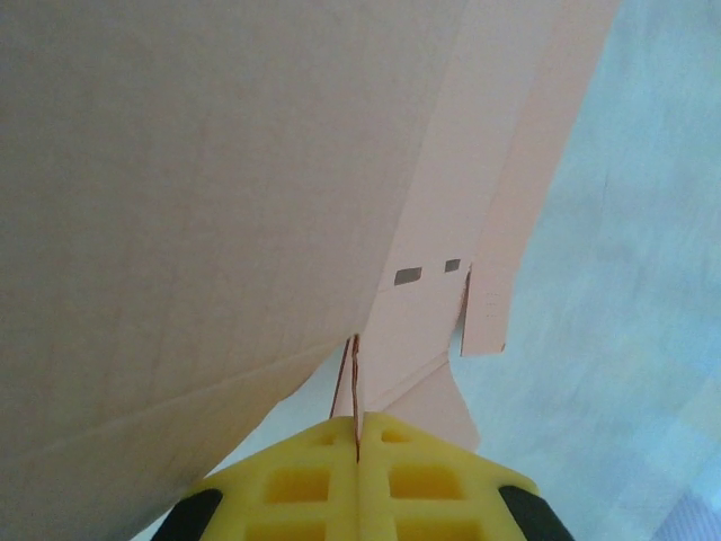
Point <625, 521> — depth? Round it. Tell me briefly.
Around 49 cm.
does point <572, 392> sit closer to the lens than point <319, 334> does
no
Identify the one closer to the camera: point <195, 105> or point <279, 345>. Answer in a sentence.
That would be point <195, 105>.
